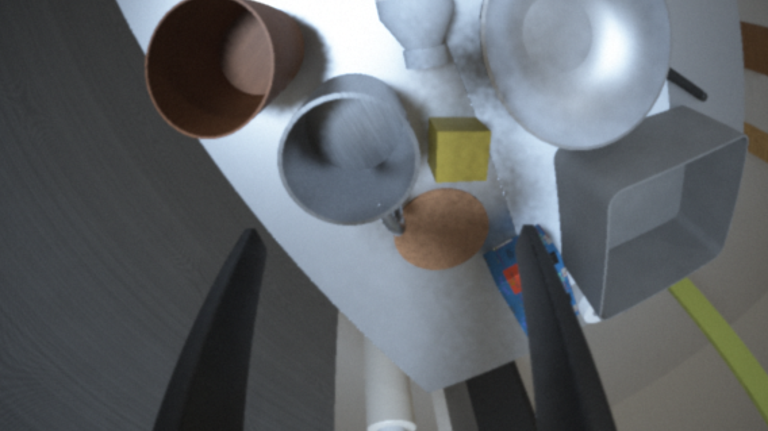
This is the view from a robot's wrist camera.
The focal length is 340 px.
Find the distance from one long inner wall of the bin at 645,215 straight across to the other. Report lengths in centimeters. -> 15.9
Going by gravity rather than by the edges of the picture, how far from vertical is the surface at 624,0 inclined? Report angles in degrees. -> 43
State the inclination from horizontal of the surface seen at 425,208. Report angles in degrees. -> 0
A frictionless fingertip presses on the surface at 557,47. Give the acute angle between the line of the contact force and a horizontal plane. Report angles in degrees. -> 90
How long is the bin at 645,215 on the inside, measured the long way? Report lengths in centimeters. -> 19.1
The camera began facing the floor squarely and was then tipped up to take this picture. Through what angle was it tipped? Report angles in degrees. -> 32
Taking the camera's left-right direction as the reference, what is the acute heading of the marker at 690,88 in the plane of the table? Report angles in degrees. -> 10
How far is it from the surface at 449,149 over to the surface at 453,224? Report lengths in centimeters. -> 10.0
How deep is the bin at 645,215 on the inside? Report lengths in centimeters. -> 9.0
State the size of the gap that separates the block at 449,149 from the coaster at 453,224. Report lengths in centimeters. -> 2.6
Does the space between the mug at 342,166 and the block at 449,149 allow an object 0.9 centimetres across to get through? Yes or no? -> yes
